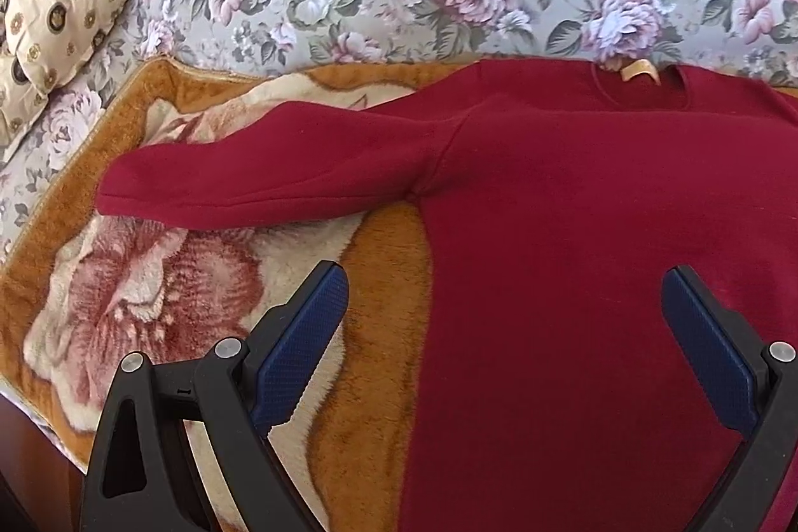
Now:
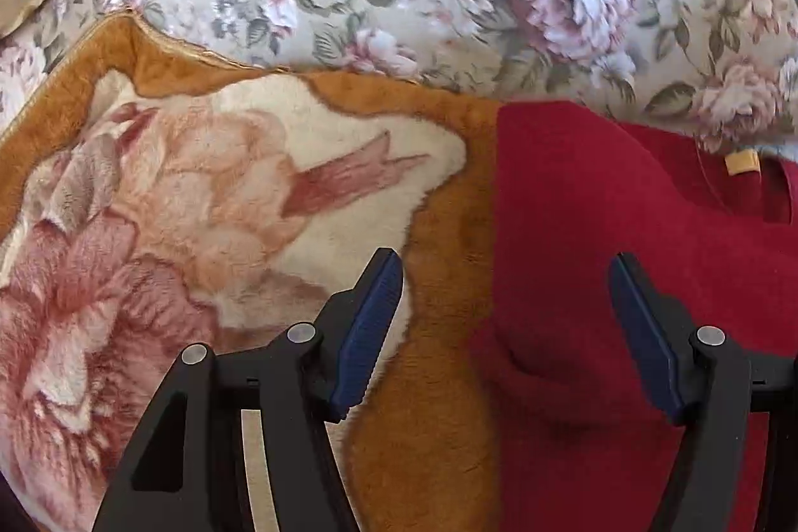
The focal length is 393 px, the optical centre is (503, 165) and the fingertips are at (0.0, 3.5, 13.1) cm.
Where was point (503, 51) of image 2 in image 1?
[435, 28]
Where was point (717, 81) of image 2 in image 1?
[597, 13]
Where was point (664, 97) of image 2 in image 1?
[557, 34]
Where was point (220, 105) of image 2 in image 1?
[250, 100]
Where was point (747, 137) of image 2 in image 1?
[641, 52]
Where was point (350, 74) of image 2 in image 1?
[336, 66]
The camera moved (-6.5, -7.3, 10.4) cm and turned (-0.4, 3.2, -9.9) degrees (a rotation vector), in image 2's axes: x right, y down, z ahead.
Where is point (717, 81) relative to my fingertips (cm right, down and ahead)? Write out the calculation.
In image 1: (597, 13)
Lens distortion: too large to triangulate
Depth ≈ 26.1 cm
Right of the camera ≈ 16.1 cm
Down from the camera ≈ -6.3 cm
From the fingertips = (right, down, depth) − fingertips = (16.1, -6.3, 26.1) − (0.0, 3.5, 13.1) = (16.1, -9.8, 13.0) cm
Is that point where the fingertips would close? no
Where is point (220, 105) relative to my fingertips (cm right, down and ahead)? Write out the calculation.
In image 1: (250, 100)
Lens distortion: too large to triangulate
Depth ≈ 22.3 cm
Right of the camera ≈ -20.0 cm
Down from the camera ≈ -4.3 cm
From the fingertips = (right, down, depth) − fingertips = (-20.0, -4.3, 22.3) − (0.0, 3.5, 13.1) = (-20.0, -7.8, 9.2) cm
Is that point where the fingertips would close? no
